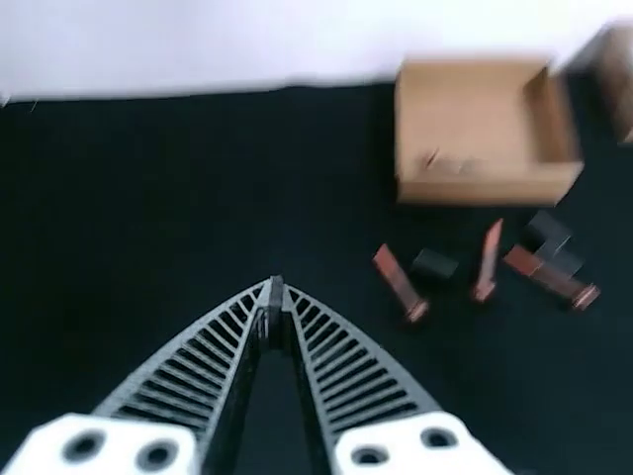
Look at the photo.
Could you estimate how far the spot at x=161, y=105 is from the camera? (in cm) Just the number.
58.0

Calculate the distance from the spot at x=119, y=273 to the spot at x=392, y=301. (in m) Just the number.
0.275

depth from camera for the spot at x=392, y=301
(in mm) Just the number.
389

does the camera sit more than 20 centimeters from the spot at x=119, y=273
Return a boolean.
true

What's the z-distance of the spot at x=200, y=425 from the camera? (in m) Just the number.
0.083

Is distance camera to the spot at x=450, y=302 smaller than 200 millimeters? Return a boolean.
false

